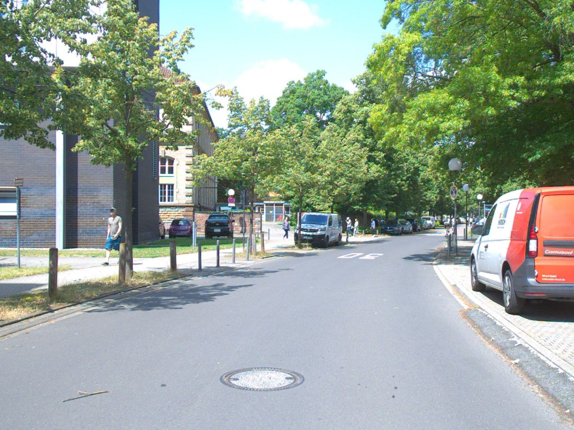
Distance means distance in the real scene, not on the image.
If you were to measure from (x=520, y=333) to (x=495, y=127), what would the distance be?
1524cm

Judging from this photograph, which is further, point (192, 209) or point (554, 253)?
point (192, 209)

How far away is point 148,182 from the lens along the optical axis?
36949 millimetres

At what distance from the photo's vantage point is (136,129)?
15.5m

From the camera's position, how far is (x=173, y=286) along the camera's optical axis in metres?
13.7

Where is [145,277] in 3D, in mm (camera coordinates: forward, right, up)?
(15230, -3511, -1472)

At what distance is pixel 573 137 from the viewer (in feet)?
61.9

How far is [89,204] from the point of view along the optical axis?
27.6 meters

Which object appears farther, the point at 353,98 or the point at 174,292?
the point at 353,98

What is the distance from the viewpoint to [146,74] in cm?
1388

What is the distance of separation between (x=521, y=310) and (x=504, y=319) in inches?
23.5

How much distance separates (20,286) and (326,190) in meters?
25.2

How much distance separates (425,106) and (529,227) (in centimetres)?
1092

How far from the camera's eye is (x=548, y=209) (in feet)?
26.4

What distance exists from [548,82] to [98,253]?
17680mm

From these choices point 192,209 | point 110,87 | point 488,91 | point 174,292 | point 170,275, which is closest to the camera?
point 174,292

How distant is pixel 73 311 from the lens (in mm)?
9856

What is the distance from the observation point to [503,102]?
19095 mm

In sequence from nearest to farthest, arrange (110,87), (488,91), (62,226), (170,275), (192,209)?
(110,87) → (170,275) → (488,91) → (62,226) → (192,209)

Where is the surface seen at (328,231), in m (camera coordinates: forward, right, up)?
(35.01, 2.43, -0.92)

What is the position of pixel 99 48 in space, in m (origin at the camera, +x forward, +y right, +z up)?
(8.80, -2.69, 2.27)

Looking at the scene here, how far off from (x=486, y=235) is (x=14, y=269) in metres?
13.1
